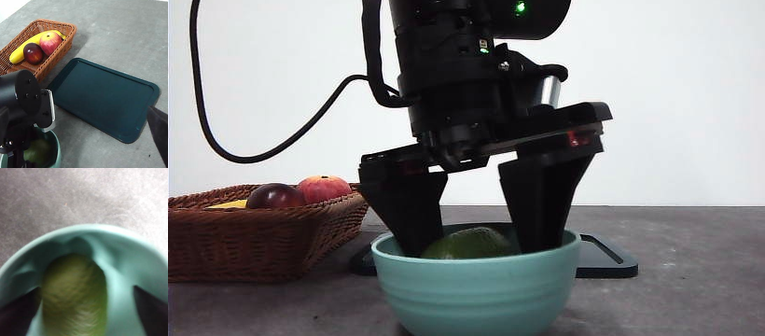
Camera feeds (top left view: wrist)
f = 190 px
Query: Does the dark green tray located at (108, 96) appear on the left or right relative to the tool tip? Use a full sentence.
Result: To line up with the dark green tray located at (108, 96), the gripper must shift right.
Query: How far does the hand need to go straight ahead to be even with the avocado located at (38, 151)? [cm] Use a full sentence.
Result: Ignoring sideways offset, the avocado located at (38, 151) is ahead of the fingertips along the tool axis by 17.0 centimetres.
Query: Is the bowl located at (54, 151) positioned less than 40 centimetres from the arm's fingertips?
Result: yes
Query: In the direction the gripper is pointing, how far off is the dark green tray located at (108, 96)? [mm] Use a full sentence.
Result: The approach-axis offset between the TCP and the dark green tray located at (108, 96) is 310 millimetres.
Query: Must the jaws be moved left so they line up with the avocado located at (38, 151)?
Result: yes
